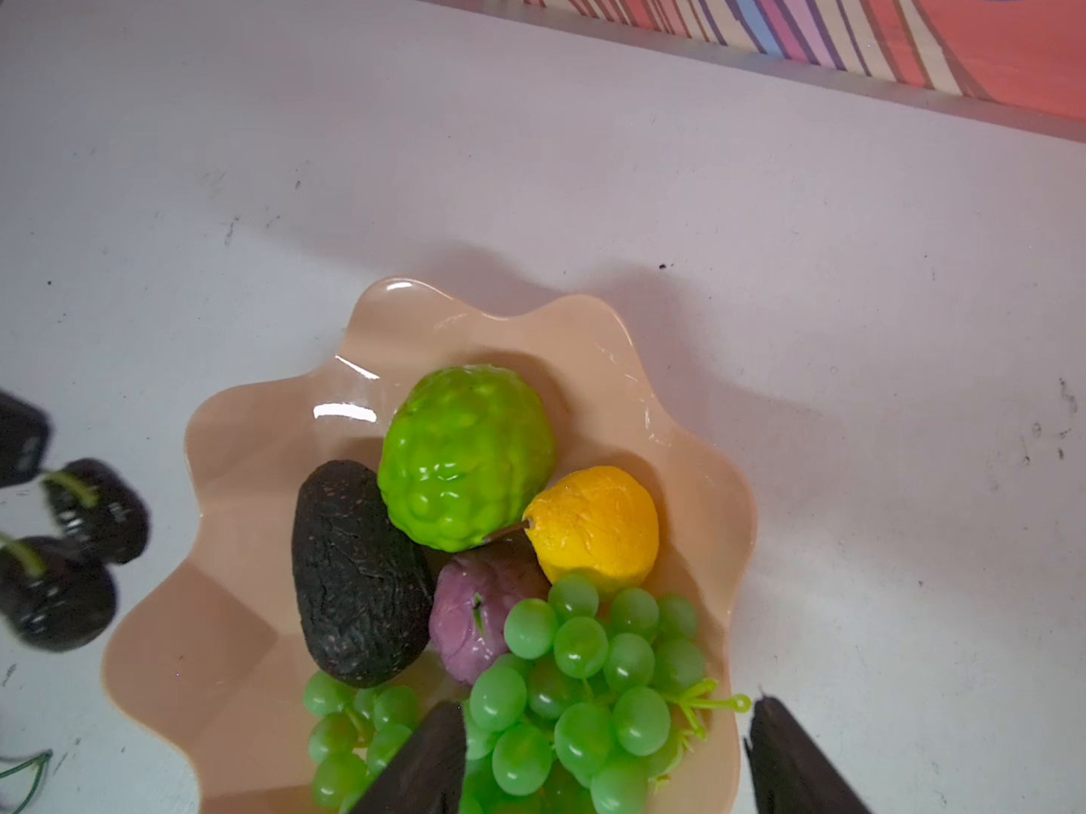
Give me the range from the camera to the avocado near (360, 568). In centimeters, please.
Somewhere near 20.2cm.
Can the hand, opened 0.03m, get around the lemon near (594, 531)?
No.
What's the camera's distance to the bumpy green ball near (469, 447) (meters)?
That's 0.188m.
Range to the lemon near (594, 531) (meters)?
Roughly 0.189m from the viewpoint.
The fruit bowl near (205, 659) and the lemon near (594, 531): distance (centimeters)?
It comes to 17.2cm.
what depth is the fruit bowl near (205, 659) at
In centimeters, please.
I'd estimate 20.9cm.
